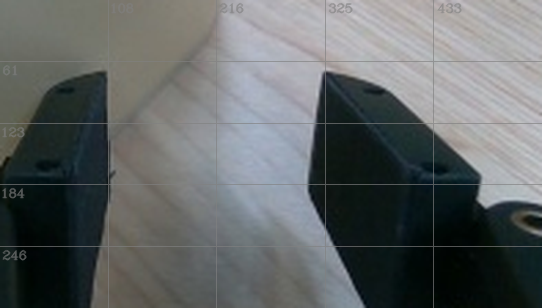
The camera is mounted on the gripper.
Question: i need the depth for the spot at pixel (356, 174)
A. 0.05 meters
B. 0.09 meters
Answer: B. 0.09 meters

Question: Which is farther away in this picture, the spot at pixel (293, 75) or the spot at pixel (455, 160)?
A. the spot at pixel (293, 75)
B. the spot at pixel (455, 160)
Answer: A. the spot at pixel (293, 75)

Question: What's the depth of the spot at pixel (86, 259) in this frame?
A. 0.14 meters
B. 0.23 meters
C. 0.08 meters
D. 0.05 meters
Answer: C. 0.08 meters

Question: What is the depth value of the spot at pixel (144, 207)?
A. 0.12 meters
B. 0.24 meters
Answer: A. 0.12 meters

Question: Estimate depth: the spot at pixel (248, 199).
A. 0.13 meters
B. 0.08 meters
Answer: A. 0.13 meters

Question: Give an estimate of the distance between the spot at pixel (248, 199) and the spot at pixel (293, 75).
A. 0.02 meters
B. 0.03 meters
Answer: B. 0.03 meters

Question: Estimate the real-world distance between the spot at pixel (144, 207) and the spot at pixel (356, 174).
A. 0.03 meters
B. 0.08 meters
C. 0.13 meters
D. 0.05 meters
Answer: D. 0.05 meters

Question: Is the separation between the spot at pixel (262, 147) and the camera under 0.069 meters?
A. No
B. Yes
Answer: A. No

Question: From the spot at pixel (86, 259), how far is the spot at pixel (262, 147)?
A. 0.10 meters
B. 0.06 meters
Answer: B. 0.06 meters

